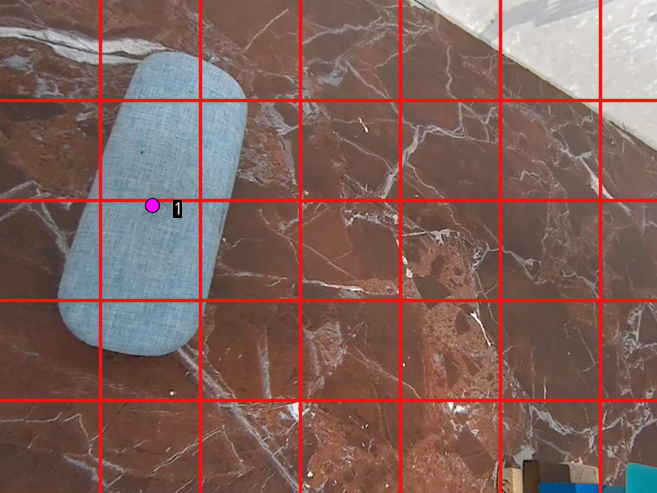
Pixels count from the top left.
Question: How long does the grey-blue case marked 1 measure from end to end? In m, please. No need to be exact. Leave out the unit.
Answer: 0.16

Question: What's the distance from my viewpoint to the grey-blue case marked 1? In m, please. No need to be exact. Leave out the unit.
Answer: 0.22

